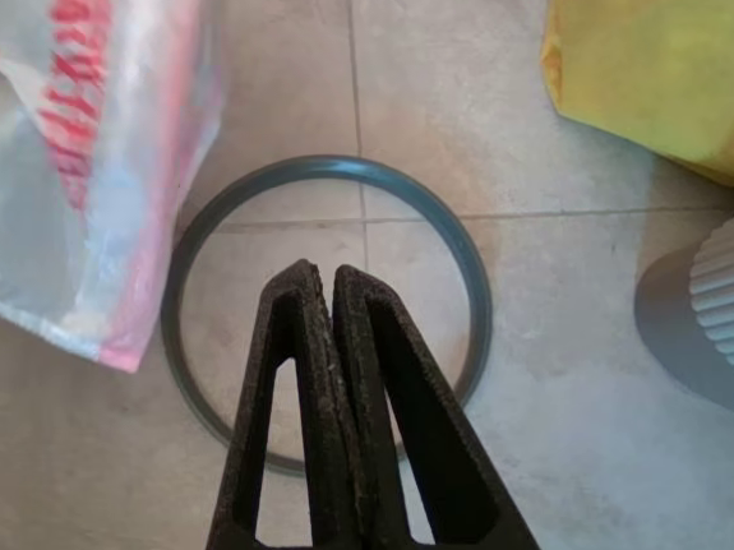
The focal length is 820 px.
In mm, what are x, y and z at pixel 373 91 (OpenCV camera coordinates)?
(2, -147, 677)

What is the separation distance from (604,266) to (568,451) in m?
0.148

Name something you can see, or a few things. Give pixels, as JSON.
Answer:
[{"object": "thin dark-grey hoop", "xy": [331, 170]}]

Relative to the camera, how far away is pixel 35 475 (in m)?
0.595

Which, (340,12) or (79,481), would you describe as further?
(340,12)

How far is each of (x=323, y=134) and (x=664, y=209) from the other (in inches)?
10.91

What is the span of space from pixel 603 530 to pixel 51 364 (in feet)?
1.455

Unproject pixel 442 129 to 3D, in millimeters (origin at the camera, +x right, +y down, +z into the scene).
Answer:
(57, -116, 678)

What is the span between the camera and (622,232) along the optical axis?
0.681 metres

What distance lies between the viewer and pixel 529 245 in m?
0.671

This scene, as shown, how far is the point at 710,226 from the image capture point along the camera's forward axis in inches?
27.17

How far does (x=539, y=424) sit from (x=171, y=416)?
0.284m

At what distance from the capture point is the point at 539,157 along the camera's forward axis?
68.3 centimetres

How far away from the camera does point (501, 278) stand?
0.664 metres

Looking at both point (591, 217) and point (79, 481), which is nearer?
point (79, 481)

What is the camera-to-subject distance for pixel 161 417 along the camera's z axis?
24.23 inches

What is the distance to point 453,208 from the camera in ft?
2.197
